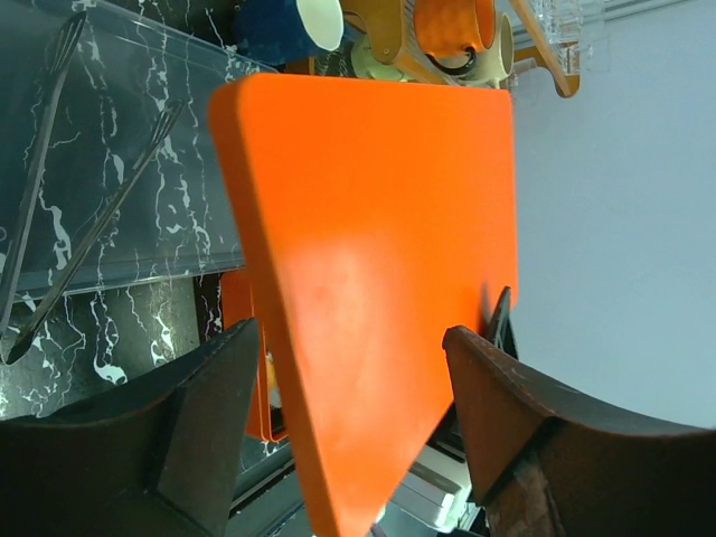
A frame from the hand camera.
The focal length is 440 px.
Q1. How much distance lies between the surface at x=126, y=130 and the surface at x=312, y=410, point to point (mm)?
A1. Roughly 362 millimeters.

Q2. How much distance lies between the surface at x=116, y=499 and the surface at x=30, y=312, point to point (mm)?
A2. Roughly 362 millimeters.

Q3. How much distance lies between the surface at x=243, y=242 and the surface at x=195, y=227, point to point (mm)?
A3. Roughly 346 millimeters.

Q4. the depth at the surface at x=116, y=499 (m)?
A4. That's 0.063 meters.

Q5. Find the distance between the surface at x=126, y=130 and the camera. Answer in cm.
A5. It's about 40.6 centimeters away.

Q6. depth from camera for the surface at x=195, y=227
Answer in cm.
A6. Somewhere near 47.1 centimeters.

